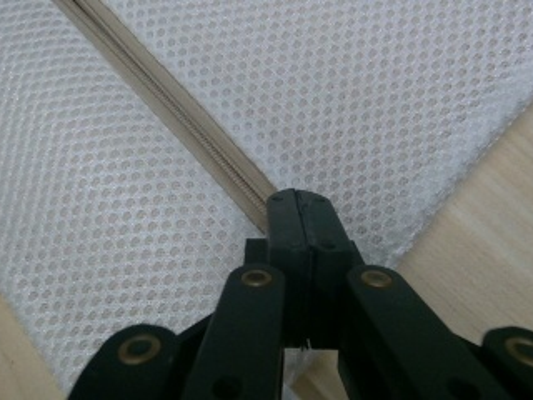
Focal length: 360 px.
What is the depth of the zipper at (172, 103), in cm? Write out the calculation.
Physical size ≈ 1.3 cm
Edge pixels: (158, 116), (186, 91)
Size in pixels = √((186 − 158)² + (116 − 91)²) = 38 px
Depth = focal length × physical size / size in pixels = 360 × 1.3 / 38 = 12.3 cm
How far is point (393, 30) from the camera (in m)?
0.121
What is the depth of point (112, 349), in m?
0.057
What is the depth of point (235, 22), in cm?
12.8
